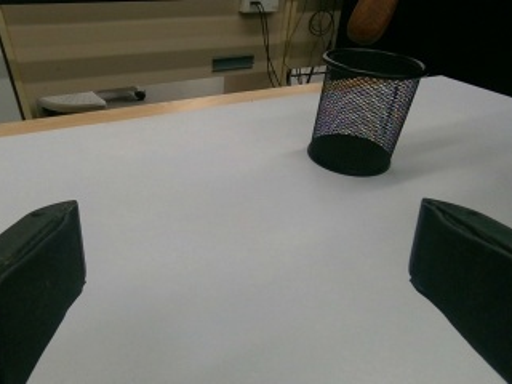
Question: Would the cup located at 373,76 go between two walls 0.04 metres apart? Write 1 for yes and 0 for no.
Answer: 0

Question: Estimate the actual length of the cup located at 373,76. Give it in m. A rough figure will do.
Answer: approx. 0.12 metres

